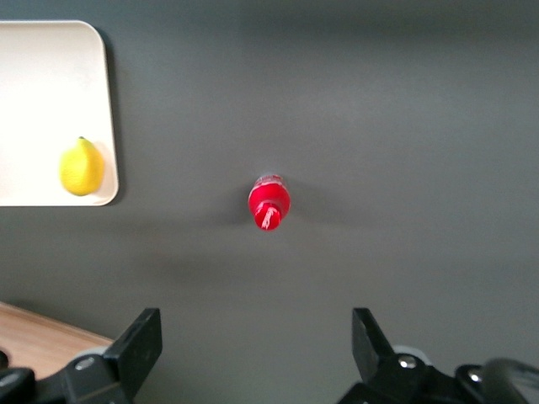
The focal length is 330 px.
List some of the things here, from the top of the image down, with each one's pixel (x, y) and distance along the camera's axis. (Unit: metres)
white tray: [54, 90]; 0.470 m
yellow pear: [82, 167]; 0.458 m
red bottle: [269, 199]; 0.341 m
wooden board: [40, 343]; 0.493 m

